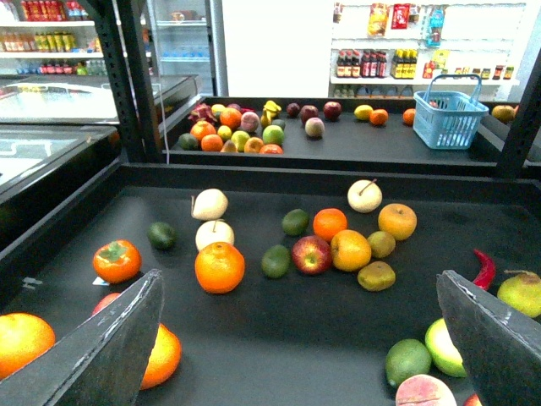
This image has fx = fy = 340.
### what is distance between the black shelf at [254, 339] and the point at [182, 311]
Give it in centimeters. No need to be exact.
Between the black shelf at [254, 339] and the point at [182, 311], the distance is 15 centimetres.

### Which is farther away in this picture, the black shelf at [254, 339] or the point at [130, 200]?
Ranking the black shelf at [254, 339] and the point at [130, 200] by depth, the farther comes out as the point at [130, 200].

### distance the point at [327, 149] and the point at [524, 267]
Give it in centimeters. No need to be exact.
Going straight from the point at [327, 149] to the point at [524, 267] covers 76 centimetres.

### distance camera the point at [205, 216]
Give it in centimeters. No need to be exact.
The point at [205, 216] has a depth from the camera of 84 centimetres.

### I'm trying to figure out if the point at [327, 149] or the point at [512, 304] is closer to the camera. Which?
The nearer to the camera, of the point at [327, 149] and the point at [512, 304], is the point at [512, 304].

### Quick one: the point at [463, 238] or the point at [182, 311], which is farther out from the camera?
Between the point at [182, 311] and the point at [463, 238], the more distant from the lens is the point at [463, 238].

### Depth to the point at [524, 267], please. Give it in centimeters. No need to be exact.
Seen from the camera, the point at [524, 267] lies at a depth of 70 centimetres.

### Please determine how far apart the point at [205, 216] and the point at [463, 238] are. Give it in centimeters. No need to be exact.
The point at [463, 238] lies at a distance from the point at [205, 216] of about 63 centimetres.

